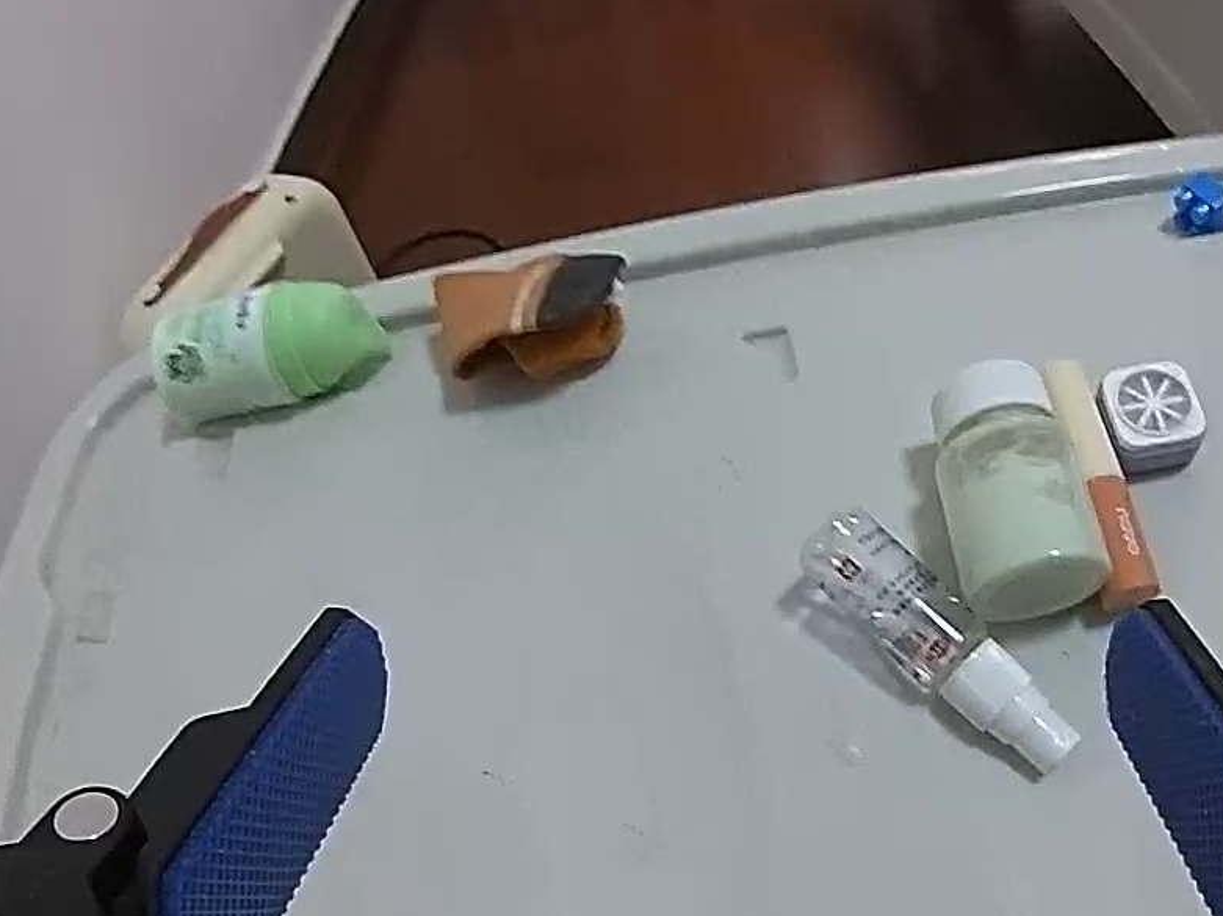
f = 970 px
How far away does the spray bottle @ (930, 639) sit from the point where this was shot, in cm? The depth is 24.1 cm.
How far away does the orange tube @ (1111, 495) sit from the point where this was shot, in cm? The depth is 26.6 cm.
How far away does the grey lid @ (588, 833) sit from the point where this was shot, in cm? The depth is 23.4 cm.
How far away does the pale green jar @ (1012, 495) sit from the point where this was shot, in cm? The depth is 25.0 cm.
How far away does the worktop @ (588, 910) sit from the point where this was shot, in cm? The depth is 21.8 cm.
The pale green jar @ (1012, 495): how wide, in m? It's about 0.042 m across.
